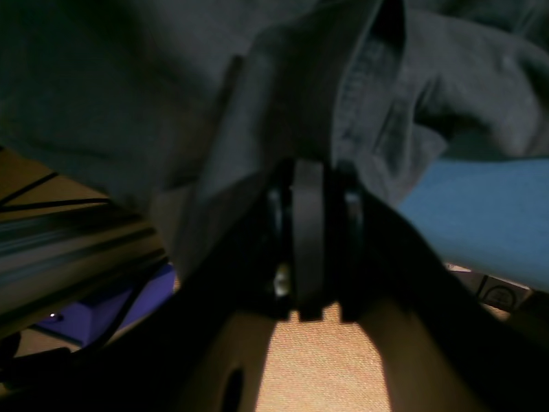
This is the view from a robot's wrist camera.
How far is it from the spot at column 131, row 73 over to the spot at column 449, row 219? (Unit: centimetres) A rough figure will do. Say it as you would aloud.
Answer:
seventeen centimetres
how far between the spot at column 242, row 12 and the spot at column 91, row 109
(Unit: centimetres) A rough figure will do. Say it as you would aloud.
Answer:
nine centimetres
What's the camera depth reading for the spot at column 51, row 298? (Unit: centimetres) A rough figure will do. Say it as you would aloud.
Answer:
thirty centimetres
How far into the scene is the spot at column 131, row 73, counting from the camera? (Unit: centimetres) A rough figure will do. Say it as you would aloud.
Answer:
nineteen centimetres
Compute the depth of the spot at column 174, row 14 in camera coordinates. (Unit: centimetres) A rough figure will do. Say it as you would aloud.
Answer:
eighteen centimetres
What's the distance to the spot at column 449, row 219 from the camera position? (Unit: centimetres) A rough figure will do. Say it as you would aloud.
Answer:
eighteen centimetres
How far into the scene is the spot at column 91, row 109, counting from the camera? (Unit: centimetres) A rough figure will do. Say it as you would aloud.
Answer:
twenty centimetres
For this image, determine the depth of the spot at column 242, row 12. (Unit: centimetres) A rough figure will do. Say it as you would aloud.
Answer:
eighteen centimetres
